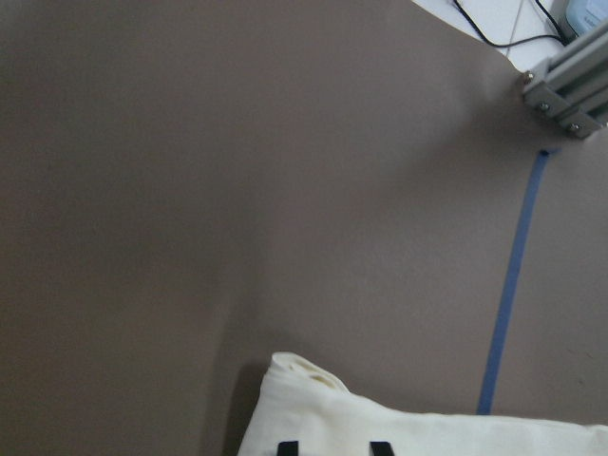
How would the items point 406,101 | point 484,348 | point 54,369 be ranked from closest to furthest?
point 54,369 < point 484,348 < point 406,101

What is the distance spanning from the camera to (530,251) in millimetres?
327

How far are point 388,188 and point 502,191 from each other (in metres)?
0.10

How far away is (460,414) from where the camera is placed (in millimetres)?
273

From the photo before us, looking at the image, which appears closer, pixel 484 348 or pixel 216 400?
pixel 216 400

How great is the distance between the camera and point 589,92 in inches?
12.85

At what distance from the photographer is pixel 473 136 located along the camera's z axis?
1.105ft

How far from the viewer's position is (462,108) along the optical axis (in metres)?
0.34

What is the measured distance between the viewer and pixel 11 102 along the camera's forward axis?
0.24 meters

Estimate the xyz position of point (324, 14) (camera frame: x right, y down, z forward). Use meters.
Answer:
(0.014, -0.157, 0.321)

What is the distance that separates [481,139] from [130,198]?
0.836 ft

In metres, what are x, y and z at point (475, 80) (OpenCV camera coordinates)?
(0.136, -0.120, 0.352)

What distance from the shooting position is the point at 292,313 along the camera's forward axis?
25.9 cm

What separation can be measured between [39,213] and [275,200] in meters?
0.13

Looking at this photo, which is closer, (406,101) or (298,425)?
(298,425)

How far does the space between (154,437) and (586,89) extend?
367mm

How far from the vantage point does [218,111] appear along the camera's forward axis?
27.6 centimetres

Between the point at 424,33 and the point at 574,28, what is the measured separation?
1.138 ft

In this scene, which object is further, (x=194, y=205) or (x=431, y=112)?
(x=431, y=112)

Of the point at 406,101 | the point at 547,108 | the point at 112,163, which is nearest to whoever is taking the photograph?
the point at 112,163

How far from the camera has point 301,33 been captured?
31.1 cm

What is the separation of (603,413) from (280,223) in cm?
26.5

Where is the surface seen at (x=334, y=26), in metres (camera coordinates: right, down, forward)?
(0.022, -0.149, 0.321)
